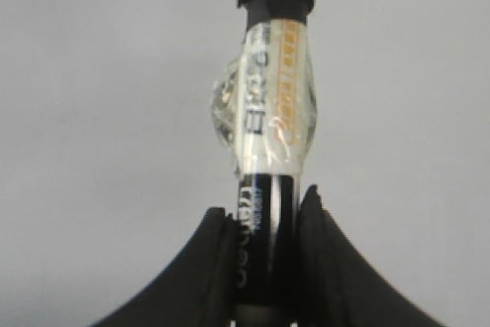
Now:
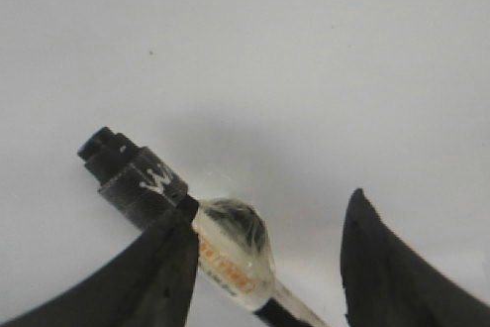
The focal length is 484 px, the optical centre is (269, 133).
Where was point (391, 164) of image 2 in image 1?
[391, 116]
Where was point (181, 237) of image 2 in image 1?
on the gripper
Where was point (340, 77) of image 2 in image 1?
[374, 39]
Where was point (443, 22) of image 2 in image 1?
[455, 19]
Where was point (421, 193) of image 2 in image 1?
[406, 144]
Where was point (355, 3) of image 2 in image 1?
out of view
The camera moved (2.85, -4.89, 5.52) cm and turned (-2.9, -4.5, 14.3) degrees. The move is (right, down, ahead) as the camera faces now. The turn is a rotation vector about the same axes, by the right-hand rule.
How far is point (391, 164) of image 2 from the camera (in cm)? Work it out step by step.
Match in image 1: (391, 116)
Lens distortion: small
Corrected for the turn = (391, 116) rotated by (2.9, 4.5, -14.3) degrees = (421, 56)
Shift in y = 56 - 164 = -108 px
Pixels from centre = 56 - 133 = -77 px
Depth = (focal length * move down - pixels from centre * move ahead) / shift = (484 * (-4.89) - (-77) * 5.52) / (-108) = (-2366.76 - (-425.04)) / (-108) = -1941.72 / (-108) = 18.0 cm
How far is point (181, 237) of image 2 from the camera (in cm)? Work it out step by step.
Match in image 1: it moves with the camera, so can't triangulate
Depth ~ 10.9 cm
